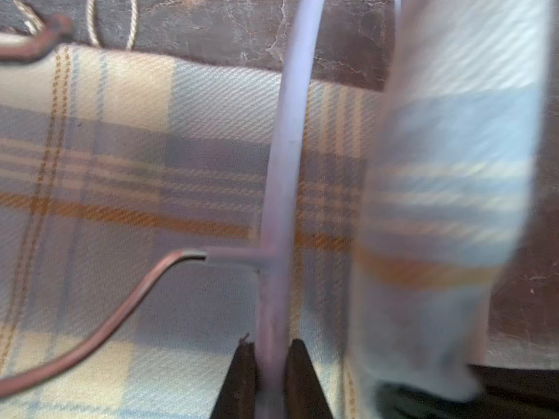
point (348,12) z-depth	8.0in.
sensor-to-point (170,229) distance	6.2in.
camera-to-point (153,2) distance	7.5in.
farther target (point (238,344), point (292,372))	Point (238,344).
